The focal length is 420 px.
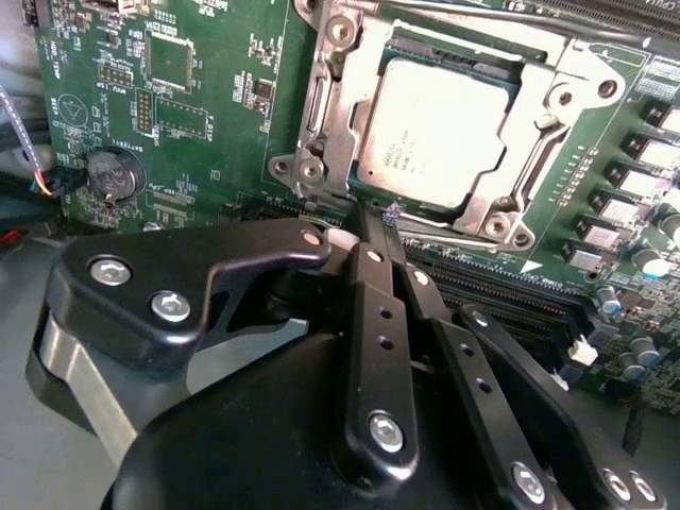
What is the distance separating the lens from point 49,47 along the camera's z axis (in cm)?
15.0

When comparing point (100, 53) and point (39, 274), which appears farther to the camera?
point (39, 274)

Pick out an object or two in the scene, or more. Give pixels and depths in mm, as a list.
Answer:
- green motherboard [159, 105]: 154 mm
- cpu cover [324, 128]: 142 mm
- thin lever rod [510, 15]: 120 mm

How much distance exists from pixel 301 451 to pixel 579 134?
0.129 metres

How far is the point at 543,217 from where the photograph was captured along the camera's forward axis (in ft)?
0.496

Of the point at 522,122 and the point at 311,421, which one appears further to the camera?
the point at 522,122

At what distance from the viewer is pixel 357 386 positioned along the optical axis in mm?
69

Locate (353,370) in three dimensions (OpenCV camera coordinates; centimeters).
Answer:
(0.3, 2.0, 7.3)

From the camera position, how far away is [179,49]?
0.142m

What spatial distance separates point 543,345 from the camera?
176 mm

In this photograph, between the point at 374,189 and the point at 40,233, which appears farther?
the point at 40,233

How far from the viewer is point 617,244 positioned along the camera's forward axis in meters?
0.151

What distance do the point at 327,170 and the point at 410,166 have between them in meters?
0.029

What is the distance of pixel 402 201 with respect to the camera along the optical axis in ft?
0.503

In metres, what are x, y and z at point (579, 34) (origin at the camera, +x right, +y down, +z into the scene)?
(0.069, -0.063, 0.120)

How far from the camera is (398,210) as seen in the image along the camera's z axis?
0.506 ft

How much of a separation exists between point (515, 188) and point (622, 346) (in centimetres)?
9.2

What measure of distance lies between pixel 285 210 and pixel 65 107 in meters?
0.094
